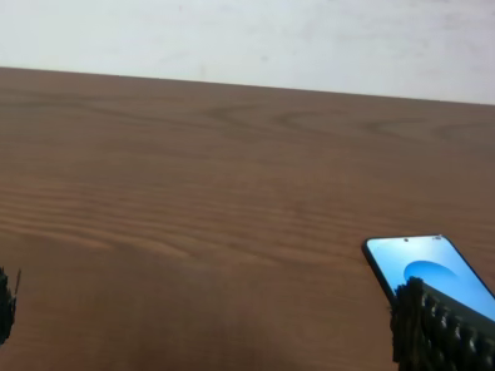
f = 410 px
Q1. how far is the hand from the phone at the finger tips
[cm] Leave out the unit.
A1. 28.6

